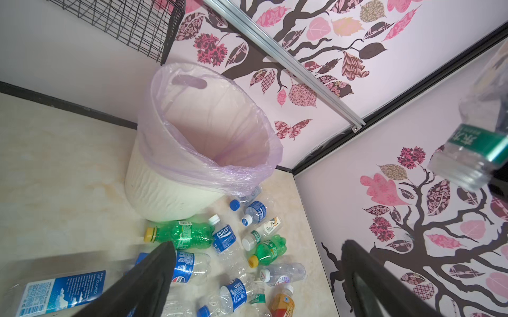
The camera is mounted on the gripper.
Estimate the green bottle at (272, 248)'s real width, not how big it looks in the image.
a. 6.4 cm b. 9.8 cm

a

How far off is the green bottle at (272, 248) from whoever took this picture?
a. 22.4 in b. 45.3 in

a

